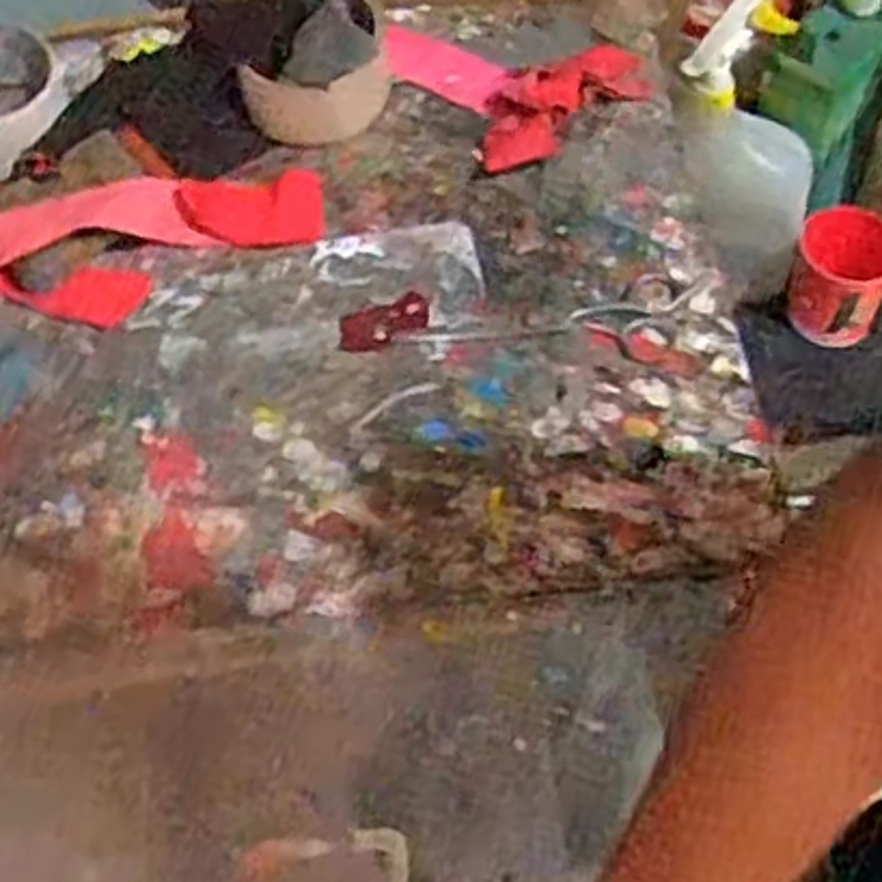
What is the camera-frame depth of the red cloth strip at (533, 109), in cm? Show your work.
Opposite edges: (388, 69), (649, 94)
Real span parallel to the image plane ≈ 15.7 cm
Span in pixels = sqrt((649 - 388)^2 + (94 - 69)^2) = 262 px
Focal length ≈ 1250 px
Distance = focal length * real span / span in pixels = 1250 * 15.7 / 262 = 74.9 cm
